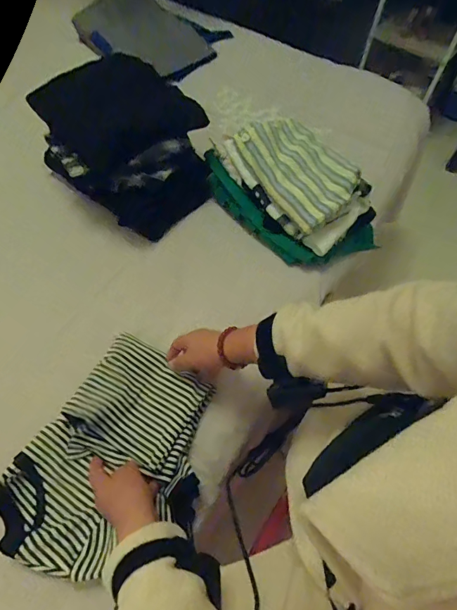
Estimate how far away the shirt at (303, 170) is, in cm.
68.5
